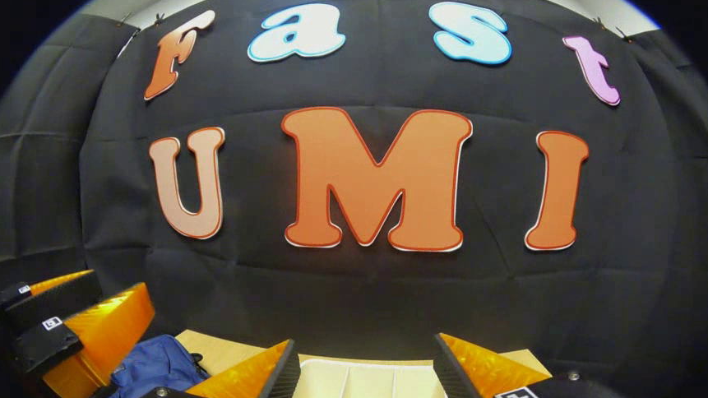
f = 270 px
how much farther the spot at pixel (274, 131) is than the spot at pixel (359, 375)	146 millimeters
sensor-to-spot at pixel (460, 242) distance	484 millimeters
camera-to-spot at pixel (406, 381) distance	333 millimeters
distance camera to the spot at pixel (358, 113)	465 millimeters
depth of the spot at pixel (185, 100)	511 millimeters
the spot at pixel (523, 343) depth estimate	523 millimeters
